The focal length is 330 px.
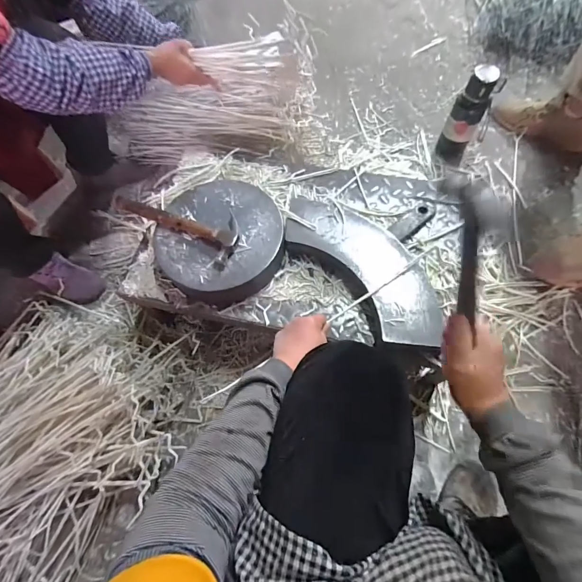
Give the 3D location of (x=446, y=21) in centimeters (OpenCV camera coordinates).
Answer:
(61.8, -107.0, 132.2)

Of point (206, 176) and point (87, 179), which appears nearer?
point (206, 176)

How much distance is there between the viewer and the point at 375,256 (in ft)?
2.126

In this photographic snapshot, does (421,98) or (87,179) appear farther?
(421,98)

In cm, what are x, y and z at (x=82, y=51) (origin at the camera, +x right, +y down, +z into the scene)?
(-39.2, -44.8, 62.5)

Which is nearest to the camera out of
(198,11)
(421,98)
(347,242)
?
(347,242)

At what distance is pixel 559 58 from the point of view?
115.2 centimetres

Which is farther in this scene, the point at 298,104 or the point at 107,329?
the point at 298,104

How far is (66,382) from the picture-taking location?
0.677 meters

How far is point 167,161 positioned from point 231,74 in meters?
0.403

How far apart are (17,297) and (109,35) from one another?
0.745 m

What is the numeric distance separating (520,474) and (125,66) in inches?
36.33

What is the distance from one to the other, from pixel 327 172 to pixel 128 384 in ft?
2.076

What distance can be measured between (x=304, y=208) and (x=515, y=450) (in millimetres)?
527

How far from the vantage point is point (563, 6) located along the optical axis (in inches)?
45.27

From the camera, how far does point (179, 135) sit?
0.975m

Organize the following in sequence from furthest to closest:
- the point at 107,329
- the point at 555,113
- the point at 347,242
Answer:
the point at 555,113 → the point at 107,329 → the point at 347,242

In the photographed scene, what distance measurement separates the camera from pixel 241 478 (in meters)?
0.368

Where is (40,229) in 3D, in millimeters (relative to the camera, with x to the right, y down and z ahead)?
(-781, -191, 1037)

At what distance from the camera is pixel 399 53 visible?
1268 mm

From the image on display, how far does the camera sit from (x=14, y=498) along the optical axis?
65.2 centimetres

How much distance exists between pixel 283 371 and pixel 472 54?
1423 mm

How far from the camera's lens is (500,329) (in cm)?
80.5
